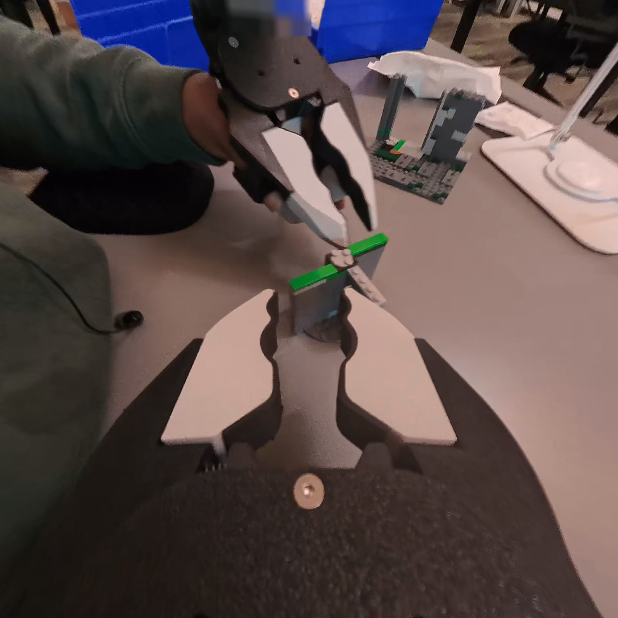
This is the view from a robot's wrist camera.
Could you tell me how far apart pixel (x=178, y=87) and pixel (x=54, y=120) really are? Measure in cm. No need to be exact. 12 cm.
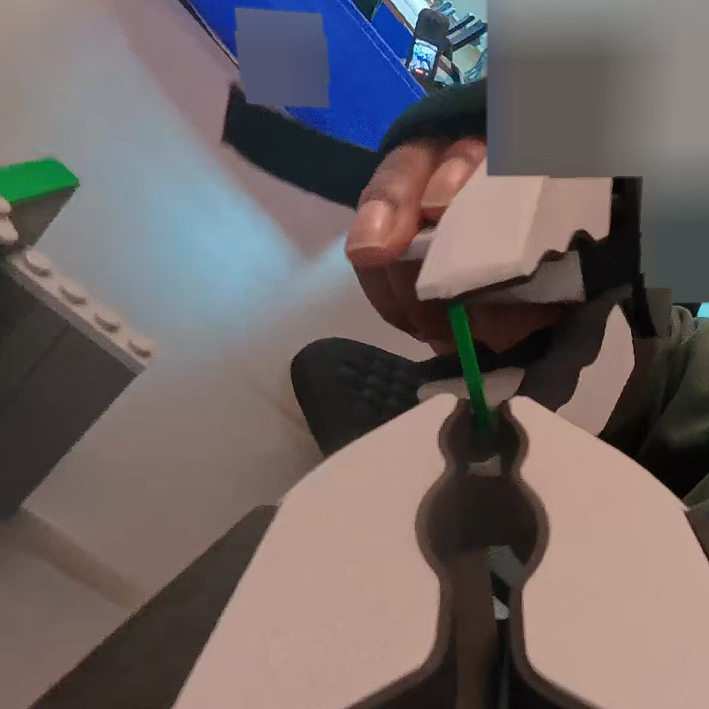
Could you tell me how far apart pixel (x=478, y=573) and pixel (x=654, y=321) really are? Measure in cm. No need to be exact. 18 cm.
